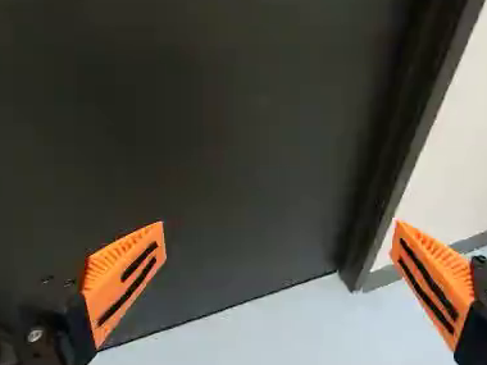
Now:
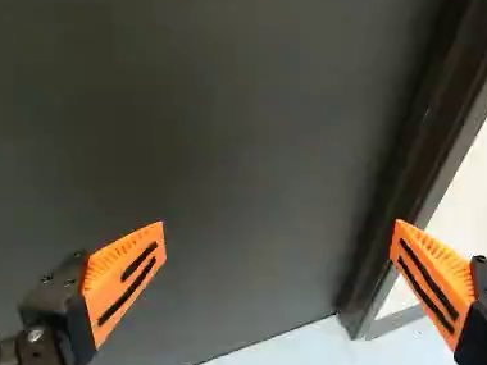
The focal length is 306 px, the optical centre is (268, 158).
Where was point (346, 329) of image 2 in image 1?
[345, 282]
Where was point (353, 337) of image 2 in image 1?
[351, 290]
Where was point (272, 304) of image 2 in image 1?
[280, 254]
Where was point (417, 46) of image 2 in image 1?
[400, 15]
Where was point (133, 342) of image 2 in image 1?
[161, 283]
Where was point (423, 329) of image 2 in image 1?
hidden
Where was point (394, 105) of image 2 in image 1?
[383, 66]
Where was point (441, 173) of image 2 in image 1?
[422, 122]
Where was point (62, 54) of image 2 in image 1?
[133, 12]
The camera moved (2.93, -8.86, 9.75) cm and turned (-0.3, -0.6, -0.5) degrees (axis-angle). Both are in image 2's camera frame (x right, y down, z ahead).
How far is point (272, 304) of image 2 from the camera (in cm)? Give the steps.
In image 1: (280, 254)
Lens distortion: small
Corrected for the turn = (280, 254) rotated by (0.3, 0.6, 0.5) degrees = (282, 252)
Parallax in y = 252 - 304 = -52 px
Pixels from centre = 252 - 158 = 94 px
Depth = (focal length * move down - pixels from centre * move ahead) / parallax = (306 * (-8.86) - 94 * 9.75) / (-52) = (-2711.16 - 916.5) / (-52) = -3627.66 / (-52) = 69.8 cm
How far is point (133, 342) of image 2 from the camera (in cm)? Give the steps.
In image 1: (161, 283)
Lens distortion: small
Corrected for the turn = (161, 283) rotated by (0.3, 0.6, 0.5) degrees = (164, 280)
Parallax in y = 280 - 342 = -62 px
Pixels from centre = 280 - 158 = 122 px
Depth = (focal length * move down - pixels from centre * move ahead) / parallax = (306 * (-8.86) - 122 * 9.75) / (-62) = (-2711.16 - 1189.5) / (-62) = -3900.66 / (-62) = 62.9 cm
